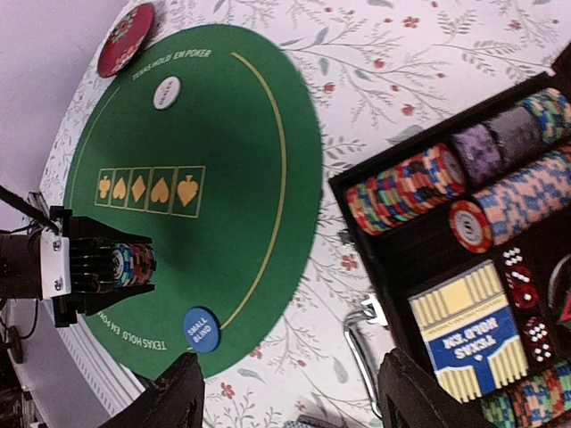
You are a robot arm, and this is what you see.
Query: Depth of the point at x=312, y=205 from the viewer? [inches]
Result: 10.1 inches
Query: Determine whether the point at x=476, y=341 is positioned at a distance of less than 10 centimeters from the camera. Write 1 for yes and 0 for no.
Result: 0
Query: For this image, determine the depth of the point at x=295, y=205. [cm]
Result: 26.4 centimeters
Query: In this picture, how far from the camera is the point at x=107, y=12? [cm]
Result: 52.0 centimeters
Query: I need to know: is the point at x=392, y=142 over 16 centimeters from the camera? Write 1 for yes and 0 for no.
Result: 1
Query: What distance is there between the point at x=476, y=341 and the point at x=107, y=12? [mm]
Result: 857 millimeters
